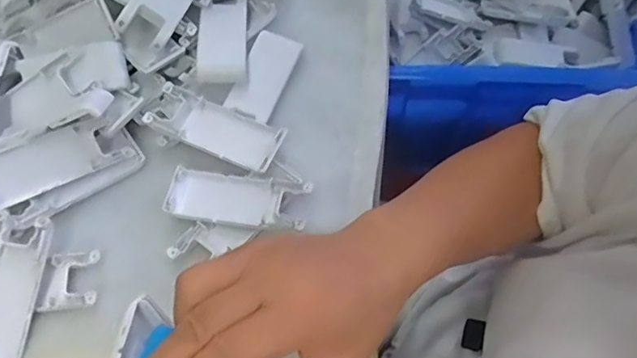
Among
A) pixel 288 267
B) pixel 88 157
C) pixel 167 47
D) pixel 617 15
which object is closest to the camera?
pixel 288 267

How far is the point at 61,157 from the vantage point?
407 mm

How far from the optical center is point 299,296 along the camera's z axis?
239 mm

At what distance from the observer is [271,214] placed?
1.291 feet

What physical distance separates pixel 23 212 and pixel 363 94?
0.28m

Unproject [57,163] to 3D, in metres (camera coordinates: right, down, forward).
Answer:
(-0.193, -0.011, 0.407)

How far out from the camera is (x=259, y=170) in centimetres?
40.9

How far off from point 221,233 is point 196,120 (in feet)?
0.31

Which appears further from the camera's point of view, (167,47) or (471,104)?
(471,104)

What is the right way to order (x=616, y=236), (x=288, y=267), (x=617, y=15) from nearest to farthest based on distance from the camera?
(x=288, y=267)
(x=616, y=236)
(x=617, y=15)

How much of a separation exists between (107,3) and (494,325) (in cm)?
38.7

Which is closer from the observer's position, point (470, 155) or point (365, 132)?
point (470, 155)

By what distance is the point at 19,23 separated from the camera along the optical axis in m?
0.48

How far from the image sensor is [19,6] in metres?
0.48

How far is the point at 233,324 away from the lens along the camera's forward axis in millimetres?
232

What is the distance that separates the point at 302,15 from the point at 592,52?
0.37m

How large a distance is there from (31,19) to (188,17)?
0.459ft

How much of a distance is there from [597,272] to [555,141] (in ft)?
0.27

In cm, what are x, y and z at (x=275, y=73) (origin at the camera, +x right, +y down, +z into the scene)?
(-3.5, -8.7, 44.6)

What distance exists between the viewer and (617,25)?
2.061 ft

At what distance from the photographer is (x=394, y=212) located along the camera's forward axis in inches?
12.62

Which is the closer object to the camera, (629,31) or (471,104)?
(471,104)

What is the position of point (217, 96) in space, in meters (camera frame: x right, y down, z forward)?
(-0.081, -0.066, 0.437)
